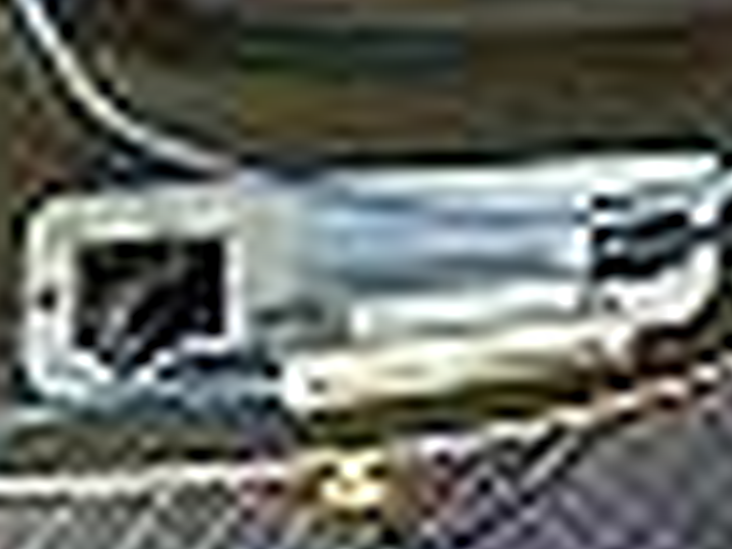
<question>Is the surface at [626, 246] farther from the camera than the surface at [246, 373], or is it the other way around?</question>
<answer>The surface at [626, 246]</answer>
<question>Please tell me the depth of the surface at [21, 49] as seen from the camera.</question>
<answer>Roughly 27.0 cm</answer>
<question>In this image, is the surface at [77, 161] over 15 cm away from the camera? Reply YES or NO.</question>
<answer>YES</answer>
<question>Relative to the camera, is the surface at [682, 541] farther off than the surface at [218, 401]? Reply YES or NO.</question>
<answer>YES</answer>
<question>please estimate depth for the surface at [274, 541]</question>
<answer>Roughly 81.2 cm</answer>
